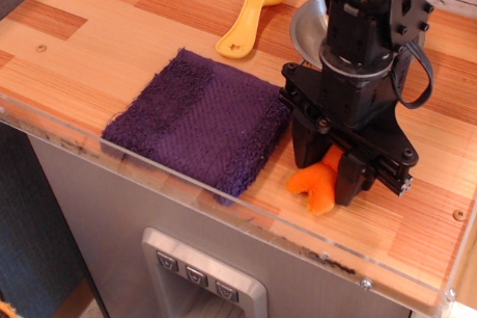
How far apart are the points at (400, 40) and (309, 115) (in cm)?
8.9
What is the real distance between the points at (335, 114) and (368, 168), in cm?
3.7
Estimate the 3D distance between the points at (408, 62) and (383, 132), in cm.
4.2
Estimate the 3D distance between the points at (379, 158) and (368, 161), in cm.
1.0
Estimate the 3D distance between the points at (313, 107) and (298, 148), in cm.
3.3
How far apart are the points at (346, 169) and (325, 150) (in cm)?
5.0
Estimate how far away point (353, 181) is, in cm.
36.9
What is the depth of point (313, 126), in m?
0.389
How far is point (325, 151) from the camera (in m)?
0.419
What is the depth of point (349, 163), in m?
0.364
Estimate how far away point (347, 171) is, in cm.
36.9
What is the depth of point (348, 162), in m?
0.364
